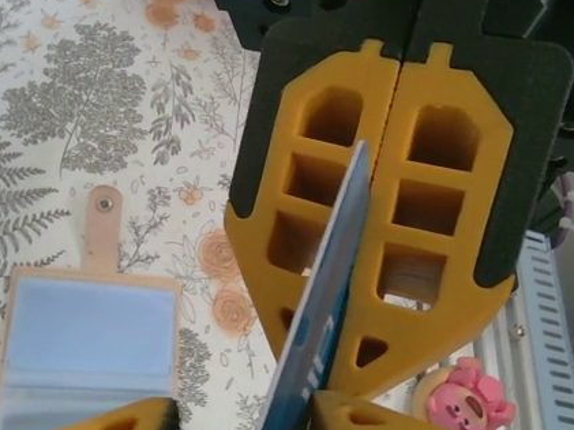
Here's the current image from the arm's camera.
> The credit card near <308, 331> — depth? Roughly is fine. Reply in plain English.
The camera is 8 cm from the credit card near <308, 331>.
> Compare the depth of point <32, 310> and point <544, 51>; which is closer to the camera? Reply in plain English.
Point <544, 51>, by the look of it.
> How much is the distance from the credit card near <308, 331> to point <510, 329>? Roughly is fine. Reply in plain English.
It comes to 39 cm.
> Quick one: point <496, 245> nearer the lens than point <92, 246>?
Yep
